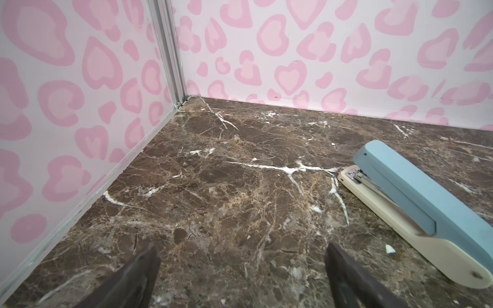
- How distant is the blue stapler at pixel (426, 208) from the gripper fingertips?
- Distance is 20.6 cm.
